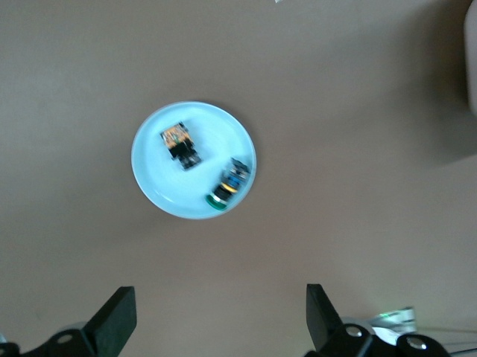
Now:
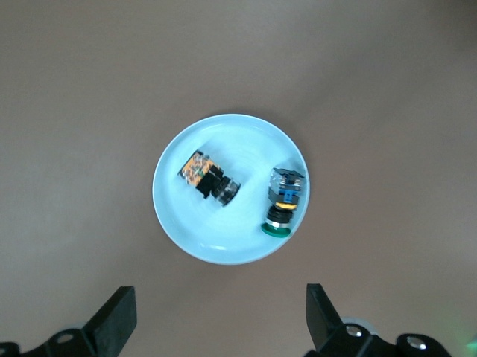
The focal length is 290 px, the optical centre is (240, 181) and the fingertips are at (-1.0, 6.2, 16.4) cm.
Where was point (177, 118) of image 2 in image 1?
[174, 92]
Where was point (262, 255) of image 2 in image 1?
[198, 217]
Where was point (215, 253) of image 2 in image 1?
[164, 202]
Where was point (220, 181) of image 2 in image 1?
[188, 151]
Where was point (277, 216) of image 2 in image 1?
[220, 193]
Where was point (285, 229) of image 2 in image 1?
[223, 205]
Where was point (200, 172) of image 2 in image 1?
[177, 139]
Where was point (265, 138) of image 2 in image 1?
[234, 133]
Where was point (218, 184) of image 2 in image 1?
[186, 153]
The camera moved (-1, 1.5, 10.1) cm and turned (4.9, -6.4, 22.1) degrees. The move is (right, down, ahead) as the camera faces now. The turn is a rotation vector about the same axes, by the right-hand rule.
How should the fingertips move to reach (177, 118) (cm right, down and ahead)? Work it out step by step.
Match in image 1: (174, 92)
Lens distortion: small
Corrected for the turn = (174, 92) rotated by (-4.9, 6.4, -22.1) degrees = (185, 143)
Parallax in y = 143 - 118 = 25 px
Pixels from centre = 143 - 181 = -38 px
Depth = (focal length * move down - pixels from centre * move ahead) / parallax = (290 * 1.5 - (-38) * 10.1) / 25 = (435 - (-383.8)) / 25 = 818.8 / 25 = 32.8 cm
Right of the camera: about -7.3 cm
Down from the camera: about -7.2 cm
Offset = (right, down, depth) - fingertips = (-7.3, -7.2, 32.8) - (-1.0, 6.2, 16.4) = (-6.3, -13.4, 16.4) cm
Would closing now pinch that exact spot? no
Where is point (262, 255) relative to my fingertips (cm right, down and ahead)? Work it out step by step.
Match in image 1: (198, 217)
Lens distortion: small
Corrected for the turn = (198, 217) rotated by (-4.9, 6.4, -22.1) degrees = (251, 249)
Parallax in x = 251 - 262 = -11 px
Pixels from centre = 251 - 240 = 11 px
Depth = (focal length * move right - pixels from centre * move ahead) / parallax = (290 * (-1) - 11 * 10.1) / (-11) = (-290 - 111.1) / (-11) = -401.1 / (-11) = 36.5 cm
Right of the camera = (x - centre x) * depth / focal length = (262 - 240) * 36.5 / 290 = 2.8 cm
Down from the camera = (y - centre y) * depth / focal length = (255 - 181) * 36.5 / 290 = 9.3 cm
Offset = (right, down, depth) - fingertips = (2.8, 9.3, 36.5) - (-1.0, 6.2, 16.4) = (3.8, 3.1, 20.1) cm
Would closing now pinch that exact spot? no
